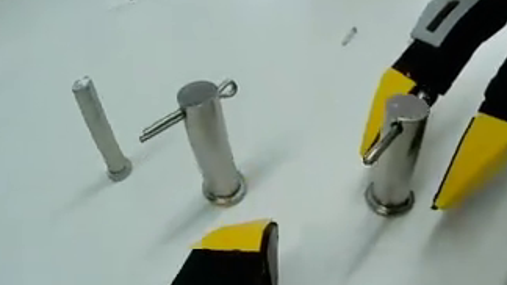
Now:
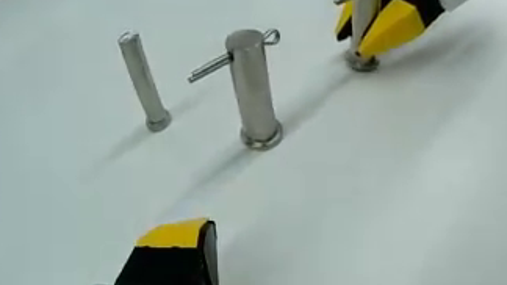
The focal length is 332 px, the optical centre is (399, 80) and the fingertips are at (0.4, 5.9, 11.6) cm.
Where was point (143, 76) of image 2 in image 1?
[100, 123]
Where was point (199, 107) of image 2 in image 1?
[161, 155]
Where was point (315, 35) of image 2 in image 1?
[282, 77]
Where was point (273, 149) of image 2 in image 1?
[236, 205]
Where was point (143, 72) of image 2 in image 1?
[98, 119]
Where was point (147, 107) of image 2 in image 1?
[107, 155]
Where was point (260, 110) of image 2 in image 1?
[221, 165]
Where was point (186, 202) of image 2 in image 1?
[150, 261]
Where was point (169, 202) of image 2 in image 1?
[134, 257]
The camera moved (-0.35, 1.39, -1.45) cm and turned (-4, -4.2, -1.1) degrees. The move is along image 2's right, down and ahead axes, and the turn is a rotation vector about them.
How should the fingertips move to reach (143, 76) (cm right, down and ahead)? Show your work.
In image 1: (100, 123)
Lens distortion: too large to triangulate
Estimated depth ≈ 14.7 cm
Right of the camera ≈ -14.5 cm
Down from the camera ≈ -0.2 cm
From the fingertips = (right, down, depth) - fingertips = (-14.5, -0.2, 14.7) - (0.4, 5.9, 11.6) = (-14.9, -6.1, 3.1) cm
Is that point where the fingertips would close? no
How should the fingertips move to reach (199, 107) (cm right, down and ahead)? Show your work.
In image 1: (161, 155)
Lens distortion: too large to triangulate
Estimated depth ≈ 18.9 cm
Right of the camera ≈ -13.1 cm
Down from the camera ≈ 1.7 cm
From the fingertips = (right, down, depth) - fingertips = (-13.1, 1.7, 18.9) - (0.4, 5.9, 11.6) = (-13.5, -4.2, 7.3) cm
Is that point where the fingertips would close? no
